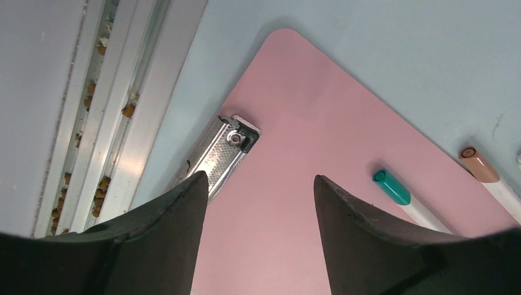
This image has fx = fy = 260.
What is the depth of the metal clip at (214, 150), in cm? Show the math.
True size ≈ 3.1 cm
Opposite edges: (199, 139), (236, 166)
Size in pixels = √((236 - 199)² + (166 - 139)²) = 46 px
Distance from the camera = focal length × true size / size in pixels = 260 × 3.1 / 46 = 17.5 cm
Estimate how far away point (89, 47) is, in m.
0.19
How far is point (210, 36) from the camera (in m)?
0.15
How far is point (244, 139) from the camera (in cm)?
17.0
